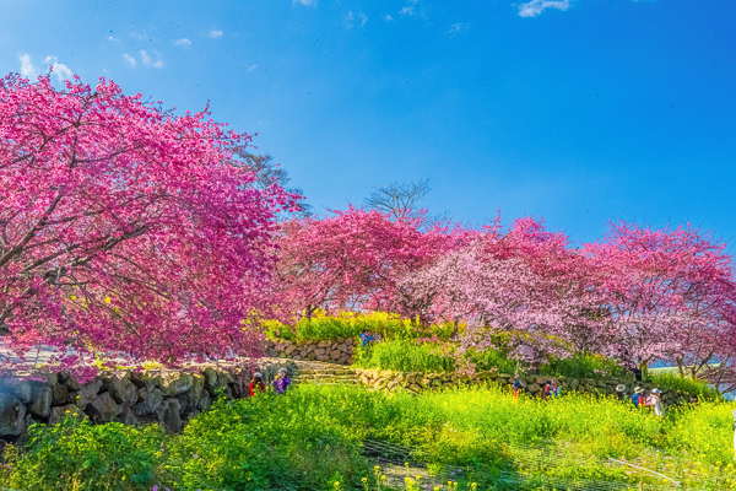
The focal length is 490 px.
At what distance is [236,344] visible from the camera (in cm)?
659

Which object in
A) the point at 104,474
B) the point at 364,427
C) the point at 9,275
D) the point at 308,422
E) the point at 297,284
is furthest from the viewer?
the point at 297,284

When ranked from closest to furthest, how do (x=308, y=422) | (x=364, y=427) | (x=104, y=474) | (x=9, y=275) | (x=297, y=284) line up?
(x=104, y=474)
(x=9, y=275)
(x=308, y=422)
(x=364, y=427)
(x=297, y=284)

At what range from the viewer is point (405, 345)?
1398cm

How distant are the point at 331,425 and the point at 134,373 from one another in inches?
116

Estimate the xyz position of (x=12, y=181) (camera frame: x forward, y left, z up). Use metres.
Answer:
(5.10, 3.73, 0.68)

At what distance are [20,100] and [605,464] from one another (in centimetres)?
885

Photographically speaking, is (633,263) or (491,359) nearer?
(491,359)

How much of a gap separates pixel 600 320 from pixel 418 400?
9.70m

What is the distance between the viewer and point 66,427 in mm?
4688

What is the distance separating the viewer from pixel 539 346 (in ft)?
46.8

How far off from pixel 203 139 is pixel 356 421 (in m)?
5.03

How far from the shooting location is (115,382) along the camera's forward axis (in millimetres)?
6617

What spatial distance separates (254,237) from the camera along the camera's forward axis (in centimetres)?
583

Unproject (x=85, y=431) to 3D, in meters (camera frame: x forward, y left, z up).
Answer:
(4.47, 2.60, -1.71)

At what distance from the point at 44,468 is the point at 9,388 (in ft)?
5.82

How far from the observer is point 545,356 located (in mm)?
14383

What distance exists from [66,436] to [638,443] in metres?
9.34

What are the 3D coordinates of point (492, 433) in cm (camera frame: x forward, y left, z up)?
(780, -200, -302)

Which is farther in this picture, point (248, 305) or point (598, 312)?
point (598, 312)

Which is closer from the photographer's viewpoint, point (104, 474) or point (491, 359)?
point (104, 474)

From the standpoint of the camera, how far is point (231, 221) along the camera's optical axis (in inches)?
222

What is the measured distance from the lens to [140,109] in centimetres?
565
